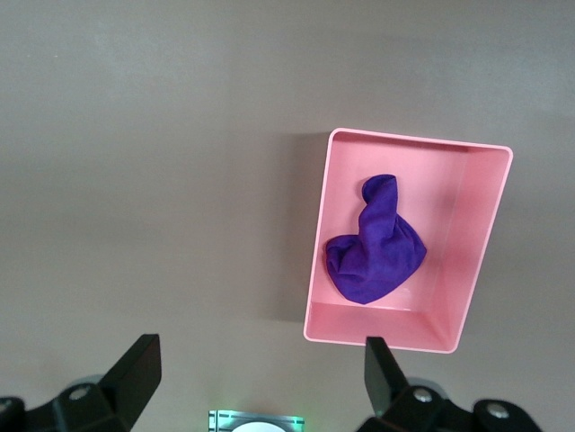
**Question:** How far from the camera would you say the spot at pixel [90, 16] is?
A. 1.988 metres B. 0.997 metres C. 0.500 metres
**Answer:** C. 0.500 metres

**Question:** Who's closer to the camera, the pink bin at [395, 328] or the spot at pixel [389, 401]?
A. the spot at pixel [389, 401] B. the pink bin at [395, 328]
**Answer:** A. the spot at pixel [389, 401]

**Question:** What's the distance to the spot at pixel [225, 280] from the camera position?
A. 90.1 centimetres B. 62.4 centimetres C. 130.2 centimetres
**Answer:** B. 62.4 centimetres

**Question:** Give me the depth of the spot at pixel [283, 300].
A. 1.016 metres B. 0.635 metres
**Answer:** B. 0.635 metres

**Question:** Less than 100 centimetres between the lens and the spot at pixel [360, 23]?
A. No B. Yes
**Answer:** B. Yes

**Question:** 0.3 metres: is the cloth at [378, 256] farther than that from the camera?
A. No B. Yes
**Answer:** B. Yes

